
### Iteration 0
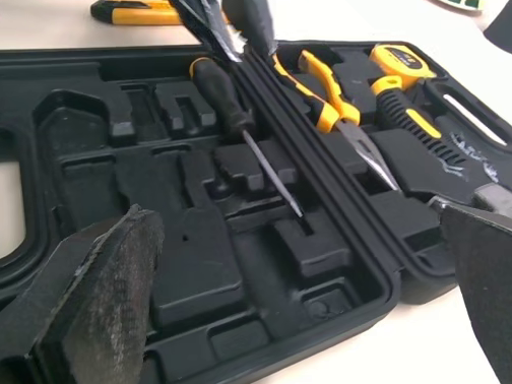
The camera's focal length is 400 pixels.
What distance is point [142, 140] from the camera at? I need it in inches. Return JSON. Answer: {"result_in": 9.4}
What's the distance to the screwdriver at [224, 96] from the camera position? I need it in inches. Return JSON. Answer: {"result_in": 10.4}
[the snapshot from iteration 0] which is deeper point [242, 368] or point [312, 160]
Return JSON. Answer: {"result": "point [312, 160]"}

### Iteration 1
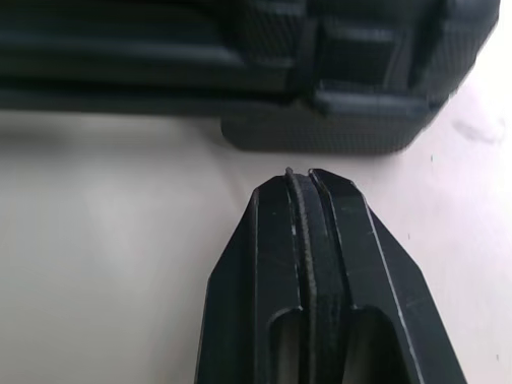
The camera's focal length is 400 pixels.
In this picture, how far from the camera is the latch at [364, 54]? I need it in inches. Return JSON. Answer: {"result_in": 3.2}
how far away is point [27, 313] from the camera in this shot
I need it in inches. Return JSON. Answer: {"result_in": 3.8}
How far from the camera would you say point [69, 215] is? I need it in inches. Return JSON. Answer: {"result_in": 4.3}
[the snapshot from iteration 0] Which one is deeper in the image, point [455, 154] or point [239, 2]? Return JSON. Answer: {"result": "point [455, 154]"}
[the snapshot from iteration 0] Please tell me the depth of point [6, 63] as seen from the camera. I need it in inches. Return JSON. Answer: {"result_in": 9.7}
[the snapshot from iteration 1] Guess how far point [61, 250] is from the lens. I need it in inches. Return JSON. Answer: {"result_in": 4.1}
